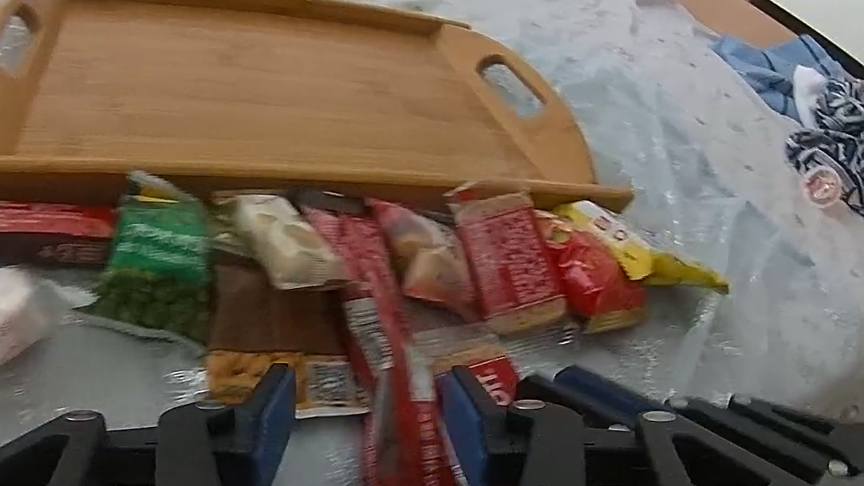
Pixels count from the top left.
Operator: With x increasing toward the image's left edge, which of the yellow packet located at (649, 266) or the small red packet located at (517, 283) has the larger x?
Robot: the small red packet
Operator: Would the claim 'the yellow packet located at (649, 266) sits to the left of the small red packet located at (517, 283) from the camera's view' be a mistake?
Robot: yes
